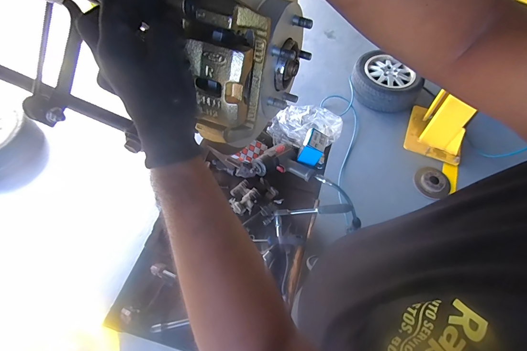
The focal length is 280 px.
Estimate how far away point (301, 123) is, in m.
0.923
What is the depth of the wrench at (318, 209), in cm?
85.3
